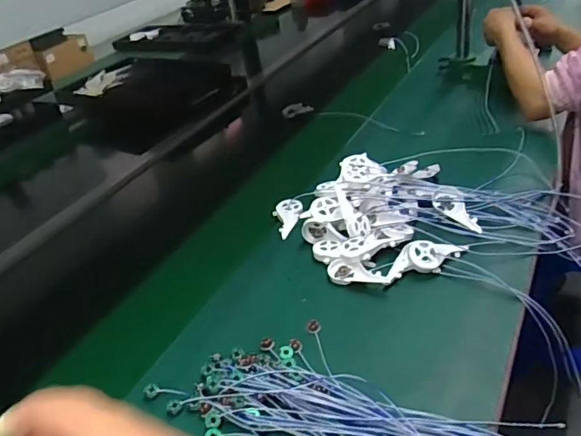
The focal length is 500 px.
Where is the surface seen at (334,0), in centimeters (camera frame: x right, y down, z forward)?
(20.3, -99.7, 228.1)

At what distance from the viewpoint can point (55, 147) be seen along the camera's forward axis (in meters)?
1.45

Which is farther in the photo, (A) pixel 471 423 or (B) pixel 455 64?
(B) pixel 455 64

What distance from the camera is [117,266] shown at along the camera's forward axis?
66.75 inches

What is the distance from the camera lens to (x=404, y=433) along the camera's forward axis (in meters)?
0.48

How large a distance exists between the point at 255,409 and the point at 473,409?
227mm

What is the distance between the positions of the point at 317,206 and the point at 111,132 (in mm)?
996

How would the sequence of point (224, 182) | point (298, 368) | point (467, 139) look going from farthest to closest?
point (224, 182)
point (467, 139)
point (298, 368)

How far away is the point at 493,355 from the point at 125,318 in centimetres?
58.3

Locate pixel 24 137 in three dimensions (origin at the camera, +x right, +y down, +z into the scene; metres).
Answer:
(-0.734, -0.221, 1.372)

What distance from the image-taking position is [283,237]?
31.18 inches

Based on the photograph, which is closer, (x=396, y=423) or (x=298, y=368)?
(x=396, y=423)

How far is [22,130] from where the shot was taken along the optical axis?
1366mm

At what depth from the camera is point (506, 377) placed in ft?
1.74

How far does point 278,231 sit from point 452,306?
0.983ft

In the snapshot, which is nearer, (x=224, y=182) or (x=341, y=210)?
(x=341, y=210)

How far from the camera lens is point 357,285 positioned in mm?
686

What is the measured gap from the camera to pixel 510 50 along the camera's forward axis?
3.267 ft

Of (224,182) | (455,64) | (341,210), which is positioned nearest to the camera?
(341,210)

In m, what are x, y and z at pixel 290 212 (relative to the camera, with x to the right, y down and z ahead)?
(0.001, -0.009, 0.831)

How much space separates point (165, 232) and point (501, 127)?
3.806ft

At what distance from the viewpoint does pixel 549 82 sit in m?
0.89

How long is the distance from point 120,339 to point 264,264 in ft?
0.94
